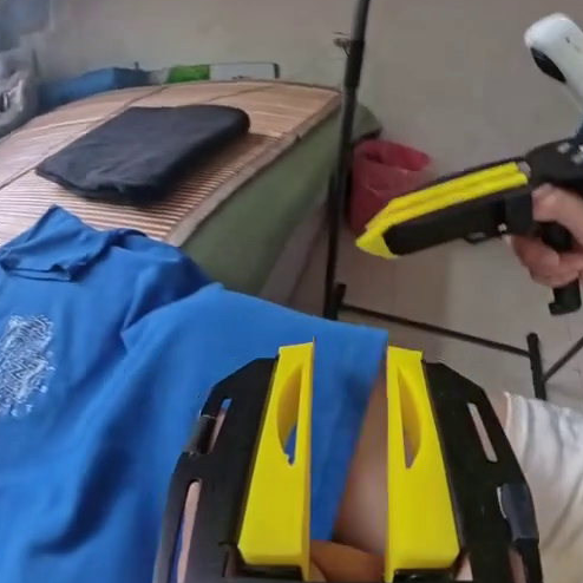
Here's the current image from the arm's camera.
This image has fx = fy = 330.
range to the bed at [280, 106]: 0.873 meters
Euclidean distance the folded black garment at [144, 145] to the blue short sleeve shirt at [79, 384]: 0.475 meters
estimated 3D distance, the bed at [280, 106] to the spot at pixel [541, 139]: 1.046 meters
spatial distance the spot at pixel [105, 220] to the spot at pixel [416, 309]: 0.943 meters
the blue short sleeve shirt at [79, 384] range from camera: 0.297 meters
